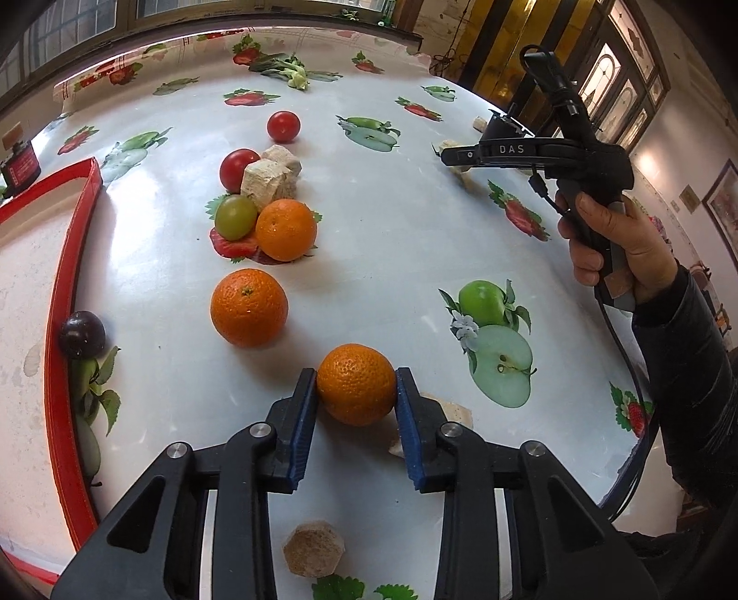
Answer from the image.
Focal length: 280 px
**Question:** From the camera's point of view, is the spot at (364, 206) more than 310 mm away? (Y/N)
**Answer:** N

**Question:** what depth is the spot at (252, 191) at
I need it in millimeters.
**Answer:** Maybe 160 mm.

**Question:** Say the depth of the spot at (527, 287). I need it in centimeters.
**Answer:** Estimated at 20.5 cm.

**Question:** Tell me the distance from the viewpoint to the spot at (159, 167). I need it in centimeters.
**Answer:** Depth: 18.6 cm.

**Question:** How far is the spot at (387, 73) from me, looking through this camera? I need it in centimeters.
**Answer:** Around 49.6 cm.

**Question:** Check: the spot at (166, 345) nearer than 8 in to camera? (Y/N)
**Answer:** Y

